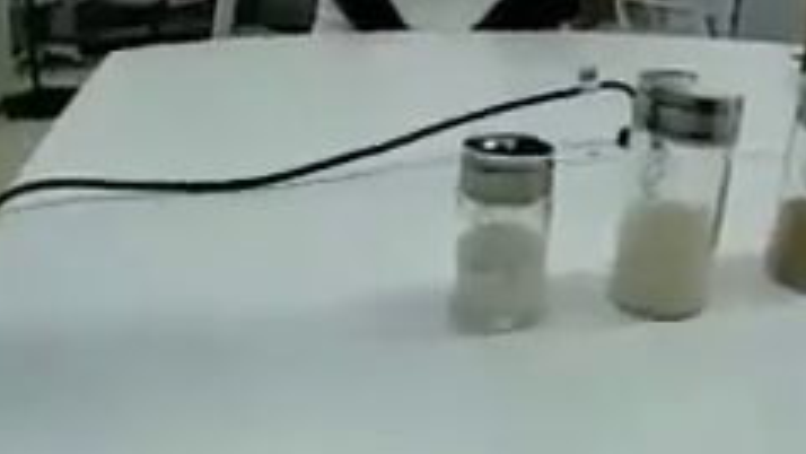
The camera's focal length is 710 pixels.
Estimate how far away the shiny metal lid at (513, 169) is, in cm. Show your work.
True size ≈ 4.2 cm
Endpoints: (462, 169), (553, 169)
Size in pixels = 553 - 462 = 91 px
Distance = focal length * true size / size in pixels = 710 * 4.2 / 91 = 32.8 cm
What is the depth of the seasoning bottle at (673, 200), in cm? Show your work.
True size ≈ 4.5 cm
Endpoints: (631, 194), (719, 207)
Size in pixels = sqrt((719 - 631)^2 + (207 - 194)^2) = 89 px
Distance = focal length * true size / size in pixels = 710 * 4.5 / 89 = 35.9 cm
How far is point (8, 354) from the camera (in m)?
0.292
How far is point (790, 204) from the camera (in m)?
0.412
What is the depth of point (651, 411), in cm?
30.5
